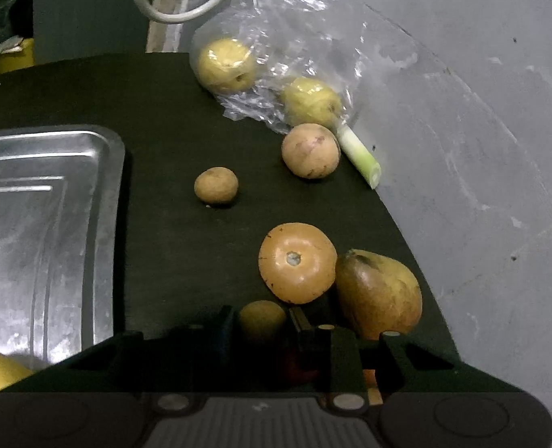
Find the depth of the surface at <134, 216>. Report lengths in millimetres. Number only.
180
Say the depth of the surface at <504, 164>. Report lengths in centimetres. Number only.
17.1
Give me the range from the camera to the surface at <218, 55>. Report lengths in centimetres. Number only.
24.5
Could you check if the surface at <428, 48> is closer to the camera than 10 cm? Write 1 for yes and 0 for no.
0
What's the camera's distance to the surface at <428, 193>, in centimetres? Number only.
23.7
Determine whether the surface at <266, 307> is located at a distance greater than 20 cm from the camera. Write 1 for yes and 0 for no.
0
